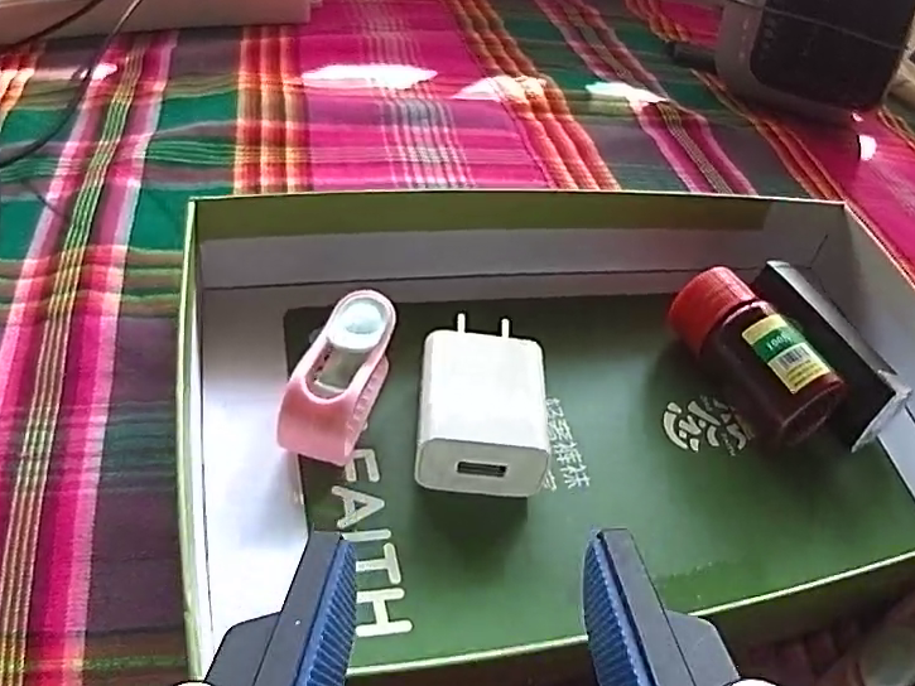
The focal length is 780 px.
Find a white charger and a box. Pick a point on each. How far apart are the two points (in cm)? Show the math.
White charger: pixel (482, 420), depth ≈ 19.0 cm
Box: pixel (750, 540), depth ≈ 20.0 cm
Offset in the image plane ≈ 8.3 cm
Depth offset = 20.0 - 19.0 = 1.0 cm
Straight-line distance = √(offset in the image plane² + depth offset²) = √(8.3² + 1.0²) = 8.4 cm
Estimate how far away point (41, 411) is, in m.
0.20
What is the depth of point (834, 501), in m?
0.21
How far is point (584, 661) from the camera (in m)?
0.14
